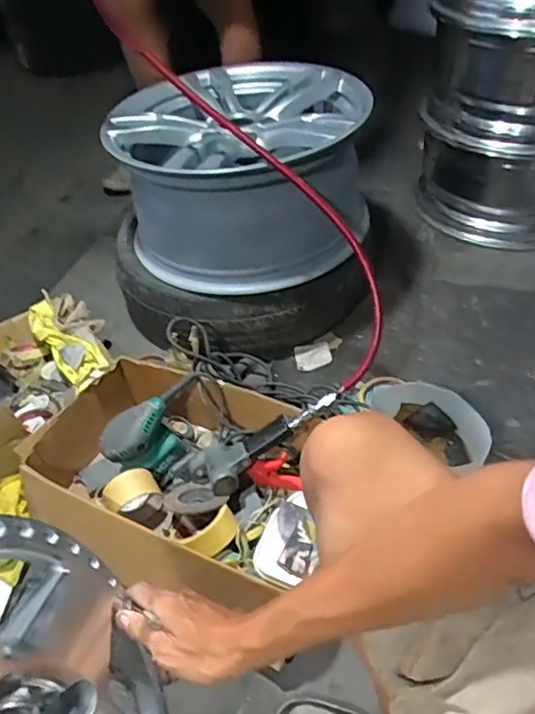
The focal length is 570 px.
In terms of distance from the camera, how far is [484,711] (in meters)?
0.379

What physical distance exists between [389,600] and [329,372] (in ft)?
2.476

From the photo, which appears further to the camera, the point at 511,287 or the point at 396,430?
the point at 511,287

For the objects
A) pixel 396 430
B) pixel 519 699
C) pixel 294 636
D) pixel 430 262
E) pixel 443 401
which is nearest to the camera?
pixel 519 699

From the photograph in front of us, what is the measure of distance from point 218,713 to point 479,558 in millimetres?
516

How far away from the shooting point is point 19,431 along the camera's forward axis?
3.117 feet

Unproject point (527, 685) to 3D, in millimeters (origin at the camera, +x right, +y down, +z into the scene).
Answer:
(169, 214, 370)

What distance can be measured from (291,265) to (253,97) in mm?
413

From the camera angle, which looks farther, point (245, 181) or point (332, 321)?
point (332, 321)

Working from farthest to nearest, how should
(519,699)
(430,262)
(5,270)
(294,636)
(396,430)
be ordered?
(5,270)
(430,262)
(396,430)
(294,636)
(519,699)

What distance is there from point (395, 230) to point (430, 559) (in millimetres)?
1189

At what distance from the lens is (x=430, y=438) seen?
0.943 metres

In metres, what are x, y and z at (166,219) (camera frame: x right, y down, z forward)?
(-0.184, -0.253, 1.044)

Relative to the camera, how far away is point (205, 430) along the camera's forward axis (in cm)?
101.6

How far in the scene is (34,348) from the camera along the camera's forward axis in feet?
3.874

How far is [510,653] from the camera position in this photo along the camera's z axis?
1.247ft

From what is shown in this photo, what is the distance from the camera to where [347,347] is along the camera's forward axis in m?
1.165

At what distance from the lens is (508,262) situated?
1266 millimetres

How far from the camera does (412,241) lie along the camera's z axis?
56.95 inches

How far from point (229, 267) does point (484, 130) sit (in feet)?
2.064

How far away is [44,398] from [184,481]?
364 mm

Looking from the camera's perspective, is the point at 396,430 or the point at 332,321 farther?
the point at 332,321

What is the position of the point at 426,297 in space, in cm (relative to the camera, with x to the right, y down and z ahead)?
(34.3, -12.9, 122.6)
